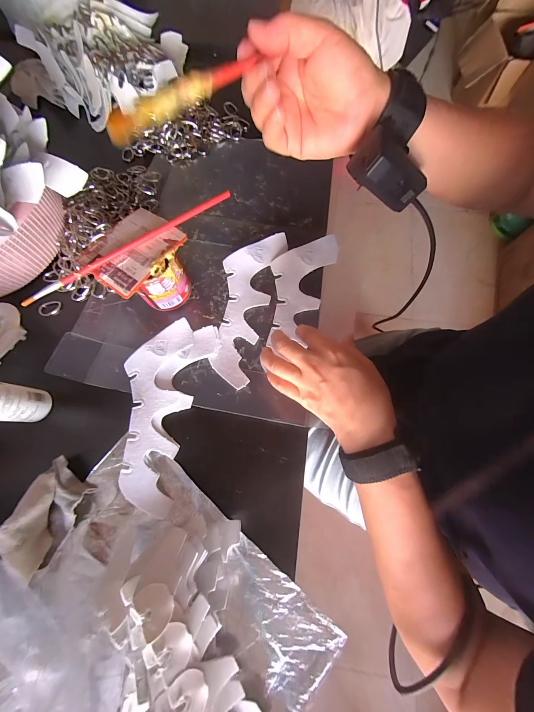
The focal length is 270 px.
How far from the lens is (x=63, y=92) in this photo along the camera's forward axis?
440 mm

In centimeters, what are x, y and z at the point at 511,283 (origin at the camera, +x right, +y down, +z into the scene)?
(87.2, -26.0, 94.6)

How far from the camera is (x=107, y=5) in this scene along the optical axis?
0.455 metres

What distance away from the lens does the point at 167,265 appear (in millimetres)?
291

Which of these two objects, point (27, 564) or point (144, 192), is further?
point (144, 192)

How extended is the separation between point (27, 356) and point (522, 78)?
2126mm

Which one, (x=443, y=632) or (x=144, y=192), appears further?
(x=144, y=192)

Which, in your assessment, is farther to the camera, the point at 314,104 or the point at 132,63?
the point at 132,63

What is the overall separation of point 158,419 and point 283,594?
216mm

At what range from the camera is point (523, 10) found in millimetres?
1320

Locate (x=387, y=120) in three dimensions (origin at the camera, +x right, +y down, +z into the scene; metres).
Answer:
(0.094, -0.184, 0.207)

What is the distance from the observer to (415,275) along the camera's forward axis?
1.304 m

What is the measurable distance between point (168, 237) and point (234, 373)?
0.172 m

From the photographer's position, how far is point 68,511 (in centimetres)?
27.2

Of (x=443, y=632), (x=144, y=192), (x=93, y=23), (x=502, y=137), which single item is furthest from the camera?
(x=93, y=23)

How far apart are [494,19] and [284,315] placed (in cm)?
219.5

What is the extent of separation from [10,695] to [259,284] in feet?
1.451

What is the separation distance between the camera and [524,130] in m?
0.218

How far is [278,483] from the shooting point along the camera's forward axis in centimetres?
29.2

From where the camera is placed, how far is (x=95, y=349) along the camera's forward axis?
338 millimetres

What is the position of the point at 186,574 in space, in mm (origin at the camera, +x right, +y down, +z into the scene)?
(-76, 206, 250)

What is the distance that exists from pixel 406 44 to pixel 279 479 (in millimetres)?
1391

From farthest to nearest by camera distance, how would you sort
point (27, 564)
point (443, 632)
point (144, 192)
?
point (144, 192), point (27, 564), point (443, 632)
